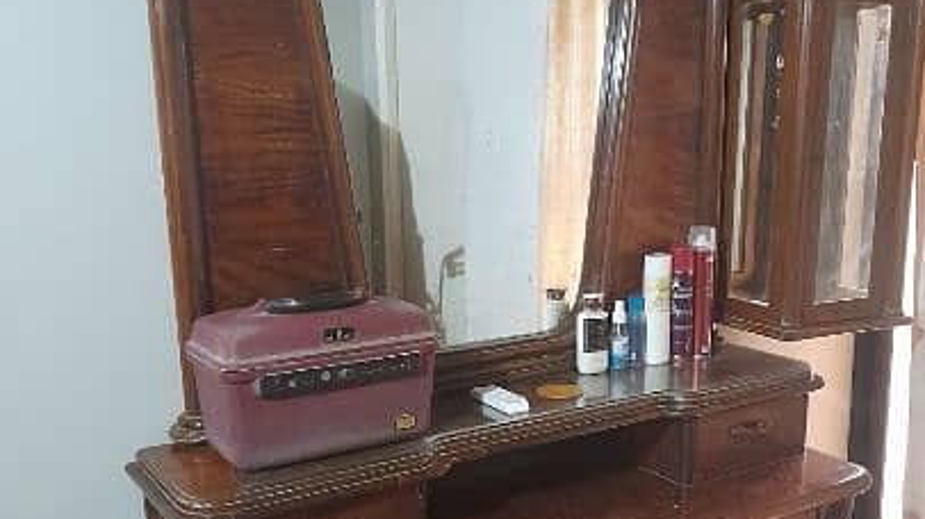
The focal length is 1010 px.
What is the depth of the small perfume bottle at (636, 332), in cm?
184.3
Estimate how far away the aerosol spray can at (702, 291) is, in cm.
186.2
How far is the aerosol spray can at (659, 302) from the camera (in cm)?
182.3
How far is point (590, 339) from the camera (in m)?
1.77
